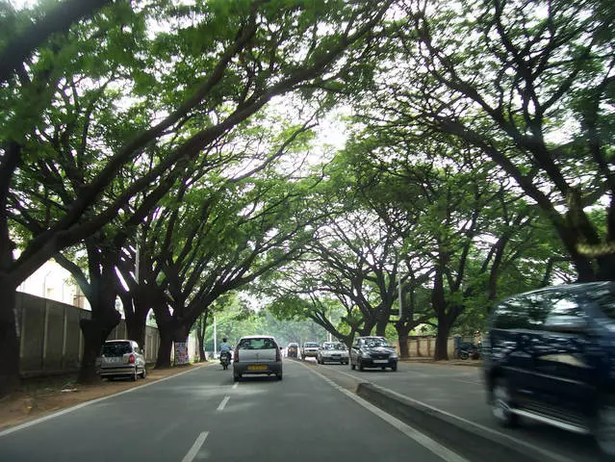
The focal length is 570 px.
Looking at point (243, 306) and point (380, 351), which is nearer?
point (380, 351)

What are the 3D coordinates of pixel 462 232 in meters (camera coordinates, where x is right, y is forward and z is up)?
(7.40, 27.03, -0.07)

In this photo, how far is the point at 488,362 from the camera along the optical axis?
28.3 feet

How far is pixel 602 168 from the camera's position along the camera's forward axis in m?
13.5

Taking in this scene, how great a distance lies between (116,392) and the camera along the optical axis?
16.6 meters

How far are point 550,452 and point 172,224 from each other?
2090 centimetres

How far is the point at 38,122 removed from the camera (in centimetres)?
943

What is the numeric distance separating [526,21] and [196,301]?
27003 mm

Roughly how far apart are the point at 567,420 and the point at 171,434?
17.8 ft

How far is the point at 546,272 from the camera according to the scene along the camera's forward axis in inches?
1214

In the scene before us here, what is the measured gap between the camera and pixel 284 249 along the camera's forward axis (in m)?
35.2

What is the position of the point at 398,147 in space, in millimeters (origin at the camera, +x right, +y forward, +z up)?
(3586, 22188, 3265)

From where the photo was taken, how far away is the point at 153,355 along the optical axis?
4419 cm

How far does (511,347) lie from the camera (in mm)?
7738

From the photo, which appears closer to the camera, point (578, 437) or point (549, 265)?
point (578, 437)

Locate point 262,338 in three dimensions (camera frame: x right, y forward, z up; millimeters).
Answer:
(-1578, 19734, -3743)

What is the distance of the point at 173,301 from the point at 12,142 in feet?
74.3

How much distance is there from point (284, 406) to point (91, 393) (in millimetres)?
7546

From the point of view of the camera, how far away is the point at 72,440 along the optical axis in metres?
8.03

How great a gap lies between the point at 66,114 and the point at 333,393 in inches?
366

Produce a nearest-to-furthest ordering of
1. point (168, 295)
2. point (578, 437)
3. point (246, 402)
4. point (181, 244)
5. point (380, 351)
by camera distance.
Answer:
point (578, 437) < point (246, 402) < point (380, 351) < point (181, 244) < point (168, 295)

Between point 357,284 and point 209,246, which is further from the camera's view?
point 357,284

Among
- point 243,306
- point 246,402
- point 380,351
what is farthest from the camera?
point 243,306
